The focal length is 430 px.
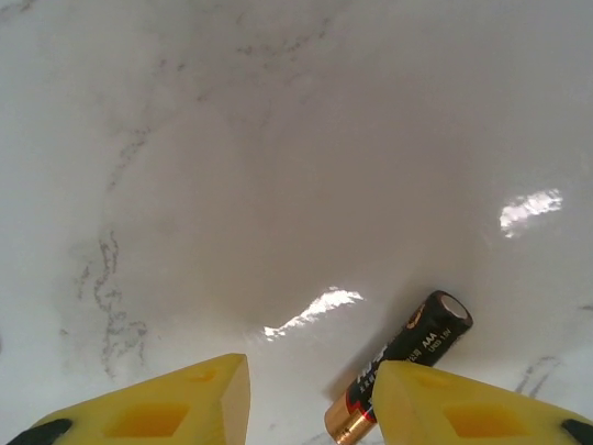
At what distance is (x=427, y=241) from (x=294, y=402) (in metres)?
0.055

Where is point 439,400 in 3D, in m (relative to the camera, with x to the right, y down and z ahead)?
(0.023, 0.029, 0.070)

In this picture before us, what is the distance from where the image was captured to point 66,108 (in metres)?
0.091

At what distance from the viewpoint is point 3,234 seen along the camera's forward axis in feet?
0.349

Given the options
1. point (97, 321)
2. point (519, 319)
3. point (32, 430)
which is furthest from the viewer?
point (97, 321)

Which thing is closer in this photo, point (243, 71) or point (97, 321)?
point (243, 71)

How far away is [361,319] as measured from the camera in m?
0.097

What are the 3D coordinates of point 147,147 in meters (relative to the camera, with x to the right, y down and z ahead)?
(-0.031, -0.016, 0.091)

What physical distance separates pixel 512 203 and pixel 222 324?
0.229 feet

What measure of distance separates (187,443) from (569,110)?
0.265 feet

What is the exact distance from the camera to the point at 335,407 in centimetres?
10.4

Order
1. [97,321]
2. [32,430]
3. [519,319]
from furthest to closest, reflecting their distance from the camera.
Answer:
[97,321] > [519,319] > [32,430]

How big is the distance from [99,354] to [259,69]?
0.085m

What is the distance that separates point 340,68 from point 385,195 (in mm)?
26

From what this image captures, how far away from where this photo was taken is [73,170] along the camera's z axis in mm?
96

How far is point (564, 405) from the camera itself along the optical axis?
9.6cm

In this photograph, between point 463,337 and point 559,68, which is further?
point 463,337

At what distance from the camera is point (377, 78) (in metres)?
0.077

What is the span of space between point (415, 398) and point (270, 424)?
5.6 centimetres

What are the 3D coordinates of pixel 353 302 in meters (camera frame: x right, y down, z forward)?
(0.013, 0.018, 0.096)

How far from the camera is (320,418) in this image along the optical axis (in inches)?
4.36

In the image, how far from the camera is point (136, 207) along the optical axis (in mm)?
97
